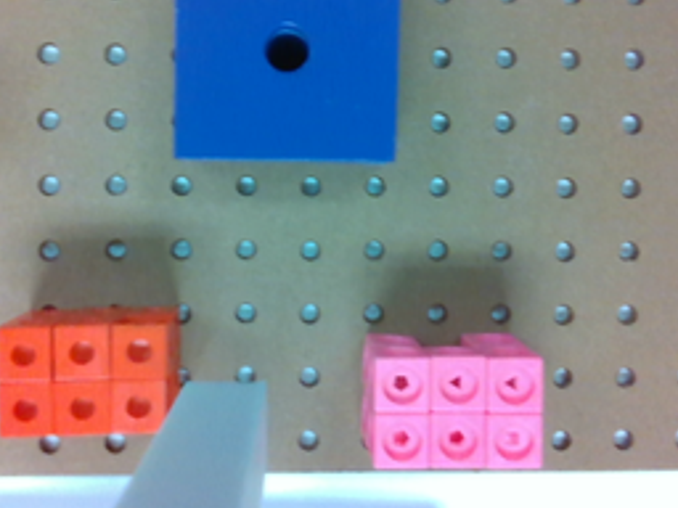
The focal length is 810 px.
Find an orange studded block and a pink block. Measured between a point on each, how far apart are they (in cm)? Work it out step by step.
Orange studded block: at (27, 408), depth ≈ 28.5 cm
Pink block: at (515, 435), depth ≈ 29.0 cm
Difference across the image ≈ 17.1 cm
Depth difference = 29.0 − 28.5 = 0.5 cm
Total distance = √(difference across the image² + depth difference²) = √(17.1² + 0.5²) = 17.1 cm
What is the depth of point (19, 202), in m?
0.316
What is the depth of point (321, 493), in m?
0.327
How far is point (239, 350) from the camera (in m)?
0.322
